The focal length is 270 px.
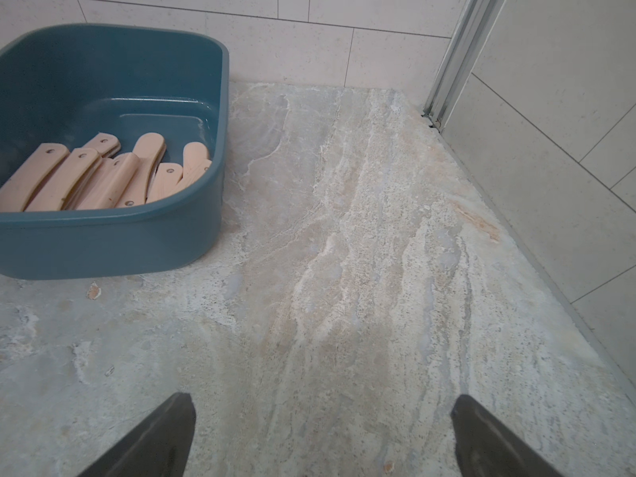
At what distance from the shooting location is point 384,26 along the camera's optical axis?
376mm

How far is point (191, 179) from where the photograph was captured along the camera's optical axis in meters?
0.22

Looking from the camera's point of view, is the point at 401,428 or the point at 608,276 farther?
the point at 608,276

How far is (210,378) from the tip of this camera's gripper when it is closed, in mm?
88

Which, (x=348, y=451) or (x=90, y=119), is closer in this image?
(x=348, y=451)

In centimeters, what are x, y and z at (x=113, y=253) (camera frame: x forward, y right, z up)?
(15.4, -11.7, -0.8)

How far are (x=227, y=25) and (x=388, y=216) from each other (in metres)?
0.30

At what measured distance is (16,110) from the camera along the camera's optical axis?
0.21 metres

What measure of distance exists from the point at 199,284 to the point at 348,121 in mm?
267

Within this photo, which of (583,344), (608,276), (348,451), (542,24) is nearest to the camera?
(348,451)

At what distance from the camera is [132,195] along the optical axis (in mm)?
212

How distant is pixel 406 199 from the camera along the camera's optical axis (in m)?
0.27

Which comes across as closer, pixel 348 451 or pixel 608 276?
pixel 348 451

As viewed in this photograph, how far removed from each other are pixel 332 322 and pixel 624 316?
0.27 metres

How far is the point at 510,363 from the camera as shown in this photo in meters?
0.18

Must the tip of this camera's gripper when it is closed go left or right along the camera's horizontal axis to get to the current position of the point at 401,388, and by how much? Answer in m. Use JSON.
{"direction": "right", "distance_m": 0.050}

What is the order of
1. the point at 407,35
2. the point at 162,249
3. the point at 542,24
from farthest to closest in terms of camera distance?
the point at 407,35
the point at 542,24
the point at 162,249

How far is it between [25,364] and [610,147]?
45.7cm

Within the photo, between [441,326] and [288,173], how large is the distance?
0.19 m

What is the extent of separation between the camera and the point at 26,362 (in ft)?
0.47

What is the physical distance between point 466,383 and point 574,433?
0.07 meters

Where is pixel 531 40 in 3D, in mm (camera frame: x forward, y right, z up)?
(312, 241, 208)

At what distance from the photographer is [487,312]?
0.659 feet

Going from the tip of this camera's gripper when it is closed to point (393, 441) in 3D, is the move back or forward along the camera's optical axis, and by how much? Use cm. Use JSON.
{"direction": "forward", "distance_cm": 4.9}

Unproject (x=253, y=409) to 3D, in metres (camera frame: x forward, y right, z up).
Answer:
(0.144, -0.036, -0.088)

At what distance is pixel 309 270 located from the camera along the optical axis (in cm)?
20.4

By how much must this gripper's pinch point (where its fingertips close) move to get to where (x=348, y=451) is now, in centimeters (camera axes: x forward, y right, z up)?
(4.4, 1.5, -5.0)
